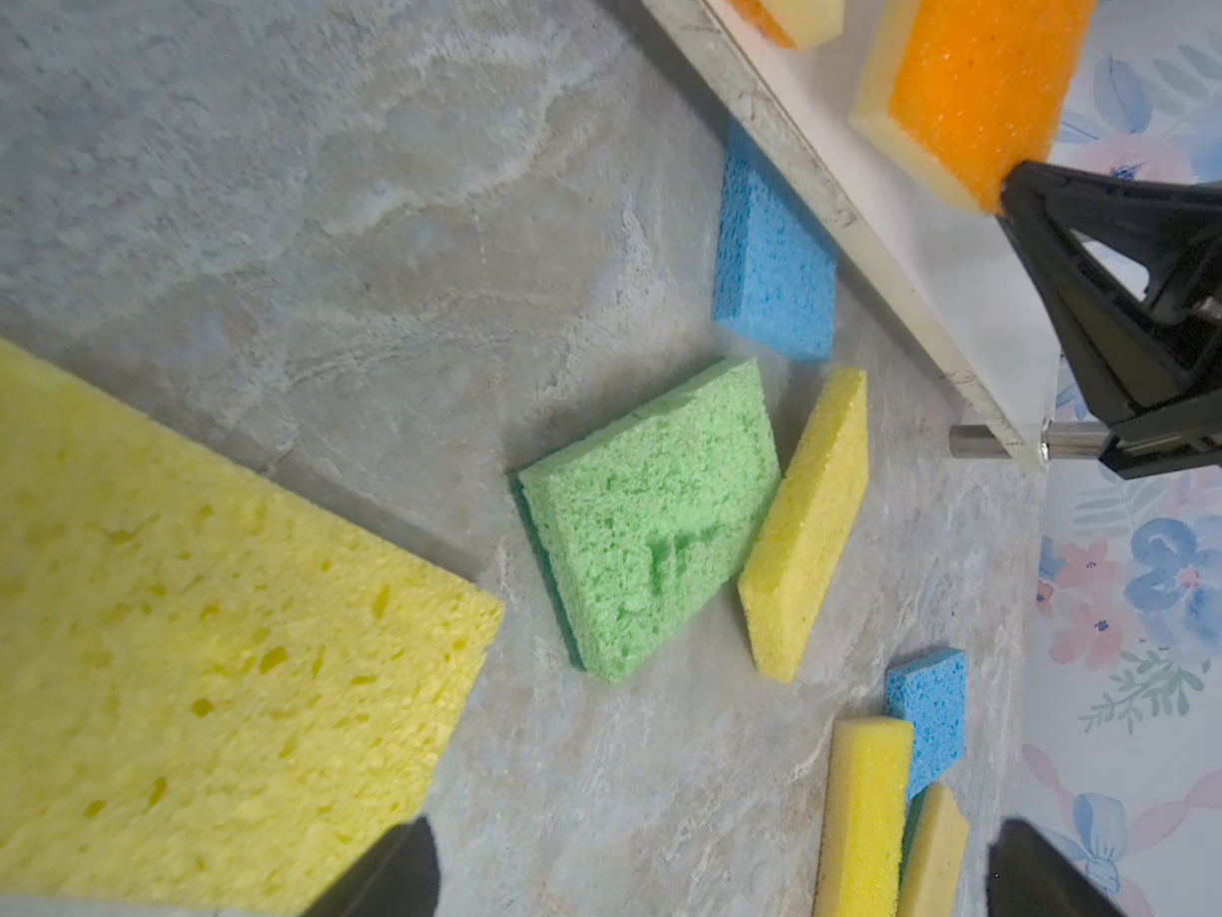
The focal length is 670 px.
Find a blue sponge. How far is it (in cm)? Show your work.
Pixel: (922, 683)
Edges: (925, 656), (925, 787)
Size in the image = 787 − 656 = 131 px
Actual size ≈ 8.3 cm
Depth = focal length × actual size ÷ size in the image = 670 × 8.3 ÷ 131 = 42.5 cm
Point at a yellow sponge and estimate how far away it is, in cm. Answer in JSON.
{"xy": [118, 678], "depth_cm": 12.2}
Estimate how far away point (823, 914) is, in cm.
35.7
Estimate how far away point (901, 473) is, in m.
0.444
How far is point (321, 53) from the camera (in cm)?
16.2
